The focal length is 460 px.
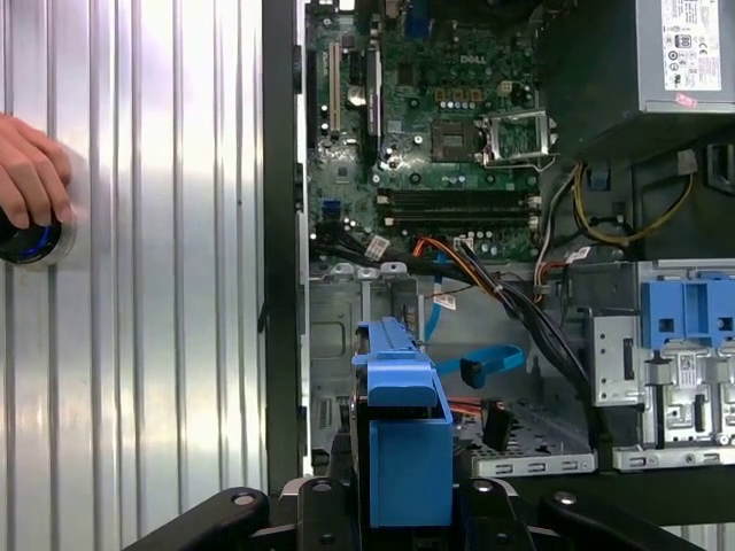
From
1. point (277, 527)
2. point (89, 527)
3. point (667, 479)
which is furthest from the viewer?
point (89, 527)

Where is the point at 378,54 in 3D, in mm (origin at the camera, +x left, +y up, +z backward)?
(-11, 187, -375)

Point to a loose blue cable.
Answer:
(488, 365)

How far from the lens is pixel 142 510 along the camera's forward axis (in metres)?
0.439

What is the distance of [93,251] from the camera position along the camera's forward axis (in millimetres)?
440

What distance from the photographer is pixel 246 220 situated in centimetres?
45.4

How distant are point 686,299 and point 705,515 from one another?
14.4cm

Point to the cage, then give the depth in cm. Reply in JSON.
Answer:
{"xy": [534, 441], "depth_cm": 35.4}

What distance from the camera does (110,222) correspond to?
17.42 inches

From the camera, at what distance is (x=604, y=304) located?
35.0cm

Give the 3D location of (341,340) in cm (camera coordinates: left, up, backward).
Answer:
(2.3, -5.9, -45.3)

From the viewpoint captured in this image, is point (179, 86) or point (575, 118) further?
point (179, 86)

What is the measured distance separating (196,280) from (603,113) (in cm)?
38.9

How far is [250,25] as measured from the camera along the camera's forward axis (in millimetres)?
458

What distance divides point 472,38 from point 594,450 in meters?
0.391

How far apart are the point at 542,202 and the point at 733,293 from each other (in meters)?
0.194

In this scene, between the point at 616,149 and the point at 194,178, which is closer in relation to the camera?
the point at 616,149

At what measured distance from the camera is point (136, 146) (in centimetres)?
44.6

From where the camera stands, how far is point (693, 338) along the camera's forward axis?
31.0cm
